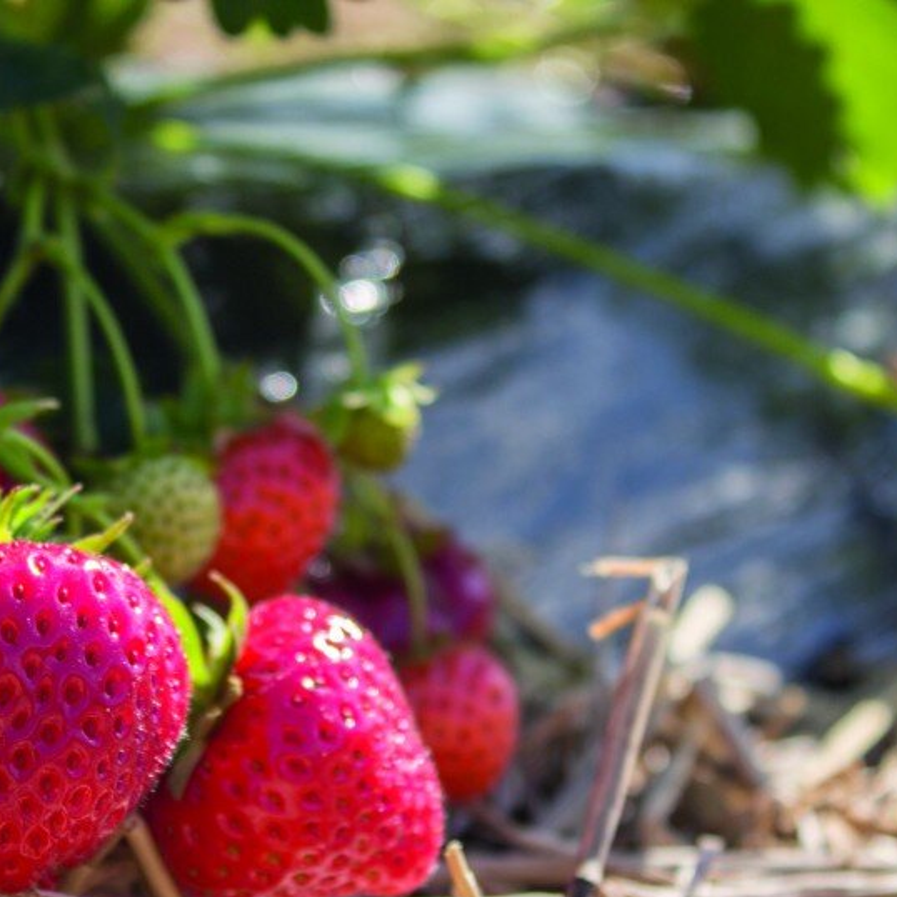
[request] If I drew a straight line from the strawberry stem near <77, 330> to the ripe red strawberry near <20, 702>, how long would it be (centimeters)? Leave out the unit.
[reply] 7.4
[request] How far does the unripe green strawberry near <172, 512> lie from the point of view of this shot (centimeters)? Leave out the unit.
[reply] 28.3
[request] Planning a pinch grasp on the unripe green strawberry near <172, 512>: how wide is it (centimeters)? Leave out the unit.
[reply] 1.4
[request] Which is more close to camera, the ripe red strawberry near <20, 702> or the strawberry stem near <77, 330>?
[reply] ripe red strawberry
